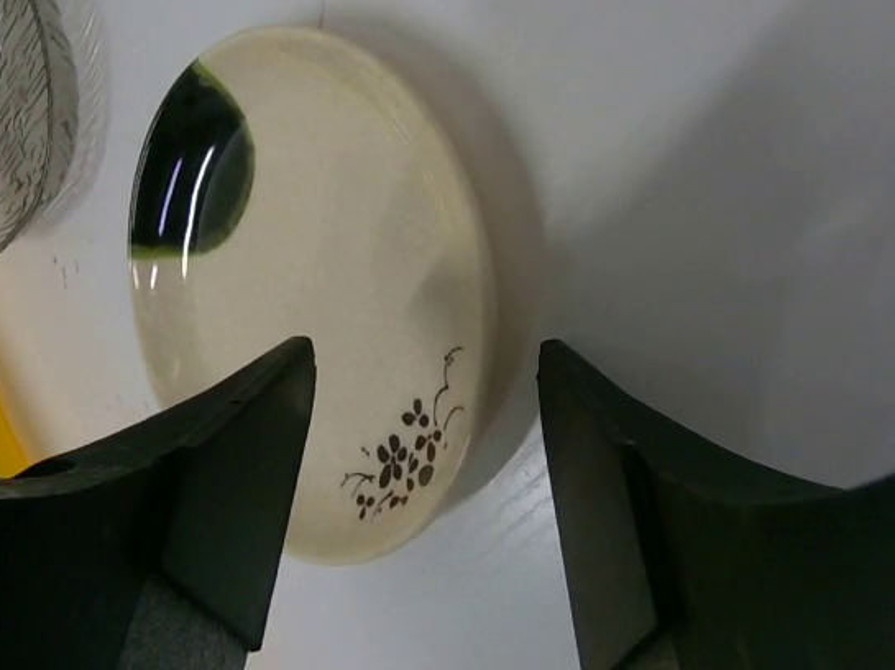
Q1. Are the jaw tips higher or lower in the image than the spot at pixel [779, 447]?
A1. Higher.

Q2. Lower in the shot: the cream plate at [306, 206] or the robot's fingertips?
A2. The robot's fingertips.

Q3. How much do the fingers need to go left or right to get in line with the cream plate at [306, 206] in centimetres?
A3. Left: 3.7 centimetres.

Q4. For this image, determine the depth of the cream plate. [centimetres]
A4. 19.2 centimetres.

